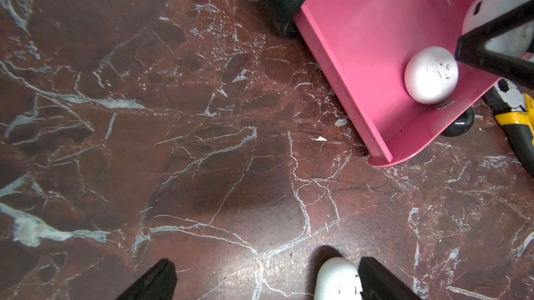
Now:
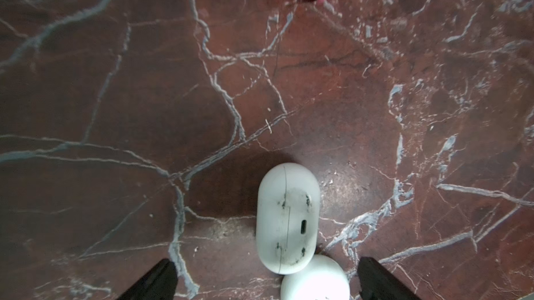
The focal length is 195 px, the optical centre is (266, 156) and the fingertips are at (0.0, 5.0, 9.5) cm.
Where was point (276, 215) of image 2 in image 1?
[333, 299]
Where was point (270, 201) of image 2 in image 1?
[329, 287]
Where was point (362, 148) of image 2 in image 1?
[389, 250]
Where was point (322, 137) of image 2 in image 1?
[362, 239]
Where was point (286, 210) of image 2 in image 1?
[341, 296]
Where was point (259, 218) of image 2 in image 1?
[317, 298]
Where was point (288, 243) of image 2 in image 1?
out of view
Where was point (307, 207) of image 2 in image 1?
[355, 295]
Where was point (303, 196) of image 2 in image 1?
[353, 287]
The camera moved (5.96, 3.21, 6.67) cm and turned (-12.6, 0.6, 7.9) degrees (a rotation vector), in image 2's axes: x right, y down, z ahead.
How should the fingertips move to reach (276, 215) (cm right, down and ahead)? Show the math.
Match in image 1: (333, 299)
Lens distortion: small
With the camera's turn undone = (333, 299) rotated by (12.6, -0.6, -7.9) degrees = (337, 232)
Parallax in x = 337 - 276 = 61 px
Pixels from centre = 337 - 266 = 71 px
Depth = (focal length * move right - pixels from centre * move ahead) / parallax = (195 * 5.96 - 71 * 6.67) / 61 = (1162.2 - 473.57) / 61 = 688.63 / 61 = 11.3 cm
Right of the camera ~ 0.6 cm
Down from the camera ~ 3.2 cm
From the fingertips = (right, down, depth) - fingertips = (0.6, 3.2, 11.3) - (0.0, 5.0, 9.5) = (0.6, -1.8, 1.8) cm
If I closed now, would that point be between the fingertips? no
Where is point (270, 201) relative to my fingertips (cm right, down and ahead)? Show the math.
Match in image 1: (329, 287)
Lens distortion: small
With the camera's turn undone = (329, 287) rotated by (12.6, -0.6, -7.9) degrees = (333, 224)
Parallax in x = 333 - 270 = 63 px
Pixels from centre = 333 - 266 = 67 px
Depth = (focal length * move right - pixels from centre * move ahead) / parallax = (195 * 5.96 - 67 * 6.67) / 63 = (1162.2 - 446.89) / 63 = 715.31 / 63 = 11.4 cm
Right of the camera = (x - centre x) * depth / focal length = (270 - 266) * 11.4 / 195 = 0.2 cm
Down from the camera = (y - centre y) * depth / focal length = (201 - 156) * 11.4 / 195 = 2.6 cm
From the fingertips = (right, down, depth) - fingertips = (0.2, 2.6, 11.4) - (0.0, 5.0, 9.5) = (0.2, -2.4, 1.9) cm
If I closed now, would that point be between the fingertips? no
